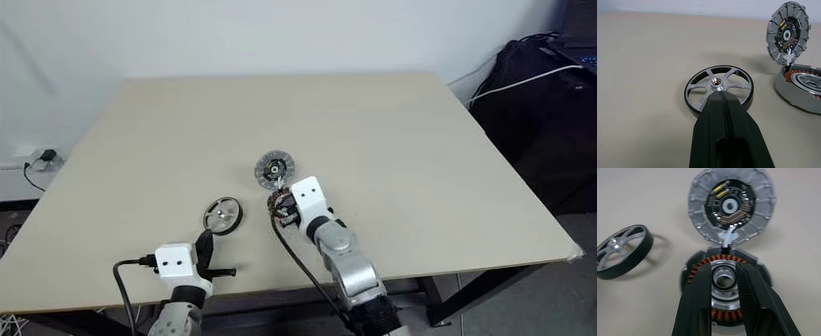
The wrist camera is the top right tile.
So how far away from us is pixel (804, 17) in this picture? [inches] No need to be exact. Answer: 8 inches.
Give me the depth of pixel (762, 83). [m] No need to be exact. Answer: 0.22 metres.
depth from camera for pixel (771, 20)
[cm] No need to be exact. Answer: 19 centimetres.
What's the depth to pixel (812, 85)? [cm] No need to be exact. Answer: 18 centimetres.
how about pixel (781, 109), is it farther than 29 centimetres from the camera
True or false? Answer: False.
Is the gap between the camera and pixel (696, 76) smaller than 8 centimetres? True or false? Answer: False.
